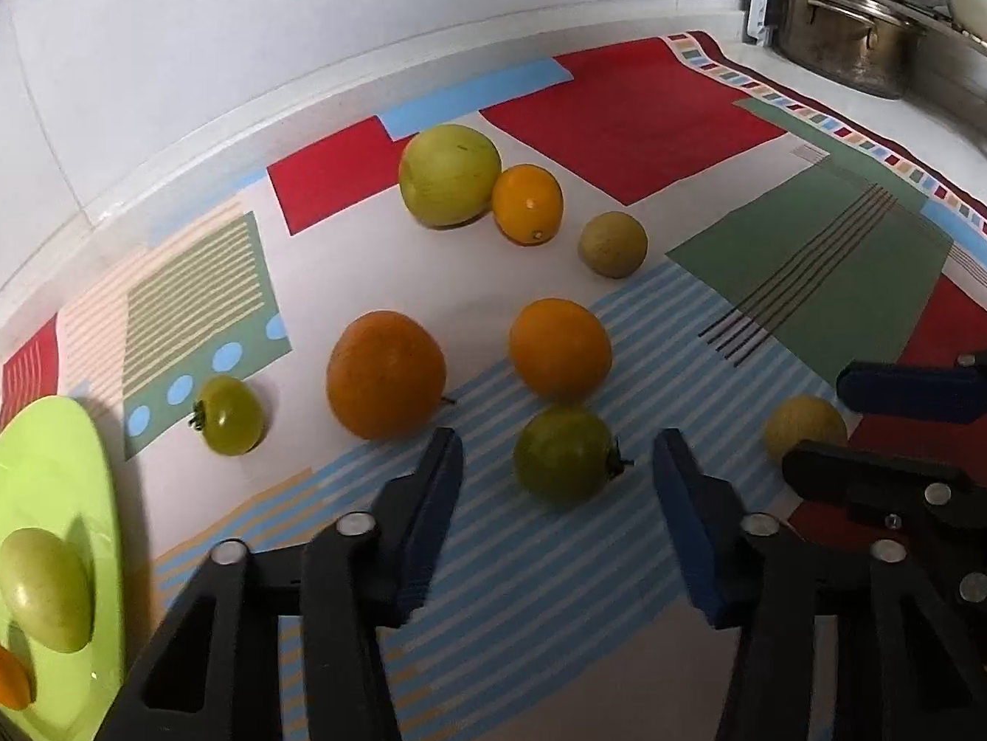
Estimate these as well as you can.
Measure how far the small orange fruit at x=560, y=349 and the large yellow-green fruit at x=449, y=166 are from each other.
0.104 m
What's the actual width across the small orange fruit at x=560, y=349?
Somewhere near 0.030 m.
Tell which is farther away: the large yellow-green fruit at x=449, y=166 or the green tomato at x=228, y=415.
The large yellow-green fruit is further.
